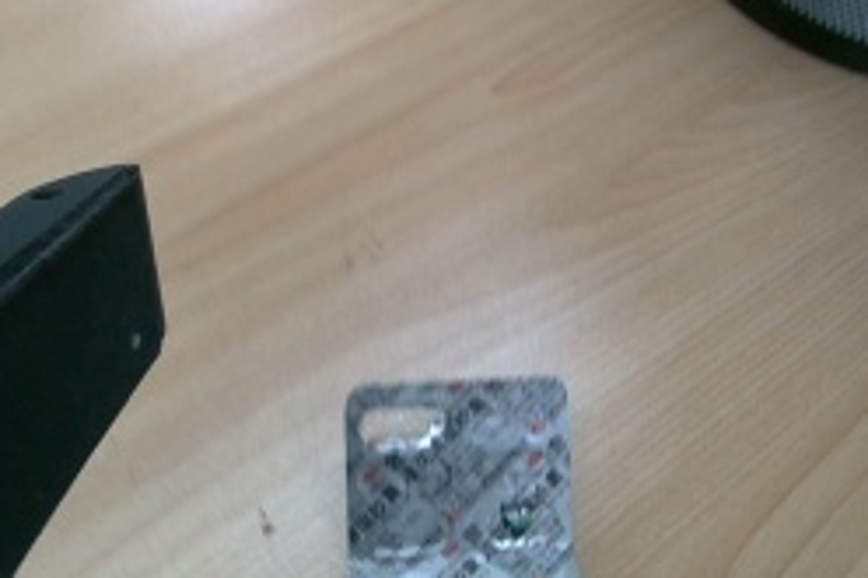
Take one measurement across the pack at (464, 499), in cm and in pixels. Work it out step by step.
Real size ≈ 5.7 cm
Opposite edges: (348, 499), (572, 499)
Size in the image = 572 - 348 = 224 px
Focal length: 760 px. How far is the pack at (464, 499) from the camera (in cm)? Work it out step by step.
Depth = focal length * real size / size in the image = 760 * 5.7 / 224 = 19.3 cm
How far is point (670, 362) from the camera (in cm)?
22.8
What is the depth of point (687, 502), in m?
0.207
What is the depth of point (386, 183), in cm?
25.5
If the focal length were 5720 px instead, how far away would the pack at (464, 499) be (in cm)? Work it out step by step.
Depth = focal length * real size / size in the image = 5720 * 5.7 / 224 = 145.6 cm
